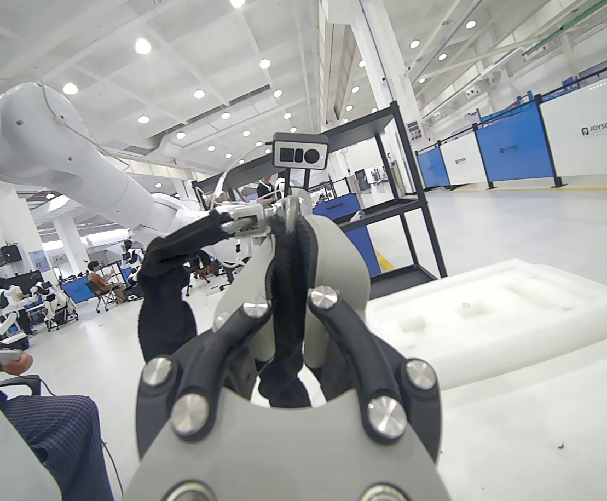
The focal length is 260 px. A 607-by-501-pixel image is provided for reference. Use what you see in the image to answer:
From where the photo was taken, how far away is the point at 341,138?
3.203 feet

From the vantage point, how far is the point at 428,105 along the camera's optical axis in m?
5.785

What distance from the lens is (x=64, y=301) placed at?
4.256 m

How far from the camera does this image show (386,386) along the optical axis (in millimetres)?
67

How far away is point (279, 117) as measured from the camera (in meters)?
6.285

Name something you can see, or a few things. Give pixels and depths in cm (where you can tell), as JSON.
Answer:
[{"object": "black sleeved cable", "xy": [173, 270]}, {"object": "white foam tray", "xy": [506, 307], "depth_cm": 38.1}, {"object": "lock", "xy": [254, 218]}]

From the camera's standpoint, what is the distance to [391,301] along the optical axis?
512mm

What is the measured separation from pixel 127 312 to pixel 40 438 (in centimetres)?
368.8

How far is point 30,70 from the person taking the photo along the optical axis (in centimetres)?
283.0

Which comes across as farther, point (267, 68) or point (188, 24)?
point (267, 68)

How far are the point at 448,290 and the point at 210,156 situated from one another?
688.9 cm

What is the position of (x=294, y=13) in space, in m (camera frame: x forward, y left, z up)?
(3.713, 0.160, 3.633)

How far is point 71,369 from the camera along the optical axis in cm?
235.8

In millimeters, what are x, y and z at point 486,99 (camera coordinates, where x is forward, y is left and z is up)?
(5146, -3772, 3105)

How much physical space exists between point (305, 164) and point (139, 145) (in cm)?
688.3

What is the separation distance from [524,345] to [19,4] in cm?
423.4

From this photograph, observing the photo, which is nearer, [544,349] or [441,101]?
[544,349]

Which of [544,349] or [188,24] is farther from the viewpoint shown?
[188,24]
